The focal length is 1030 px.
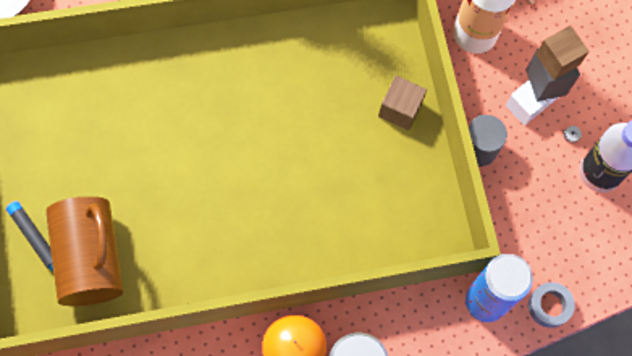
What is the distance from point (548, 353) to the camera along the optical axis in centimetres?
215.0

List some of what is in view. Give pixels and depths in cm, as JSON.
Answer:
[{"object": "mug", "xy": [83, 251], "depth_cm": 117.1}]

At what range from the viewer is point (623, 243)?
1.28 m

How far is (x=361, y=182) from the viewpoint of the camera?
4.234ft

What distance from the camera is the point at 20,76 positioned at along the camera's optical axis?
131.6 cm

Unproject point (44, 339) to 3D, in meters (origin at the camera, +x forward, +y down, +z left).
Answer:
(1.139, 0.178, 0.299)

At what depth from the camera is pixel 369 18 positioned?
1.36 metres

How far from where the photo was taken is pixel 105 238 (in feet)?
3.77

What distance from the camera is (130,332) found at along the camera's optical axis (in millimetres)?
1190

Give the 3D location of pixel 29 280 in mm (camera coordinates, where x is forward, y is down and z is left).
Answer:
(1232, 123, 340)

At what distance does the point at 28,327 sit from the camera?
1.21m
